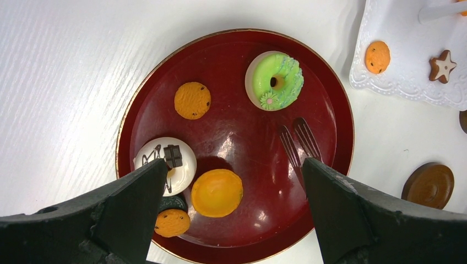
To close up the packing gap between the gripper and the green donut, which direction should the green donut be pushed, as seen from the camera, right or left?
left

Should someone push the green donut leftward, as the camera sees it, to bring it within the gripper's reach?
yes

